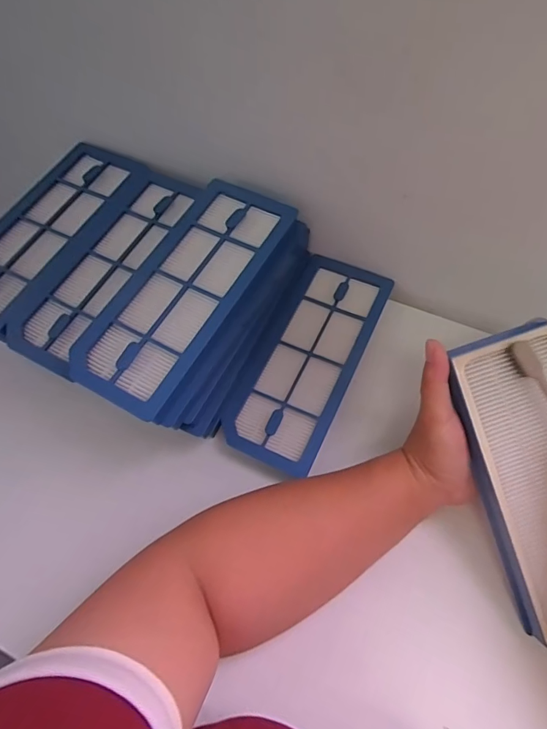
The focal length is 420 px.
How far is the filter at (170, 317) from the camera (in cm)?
33.1
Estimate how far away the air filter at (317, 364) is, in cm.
38.1
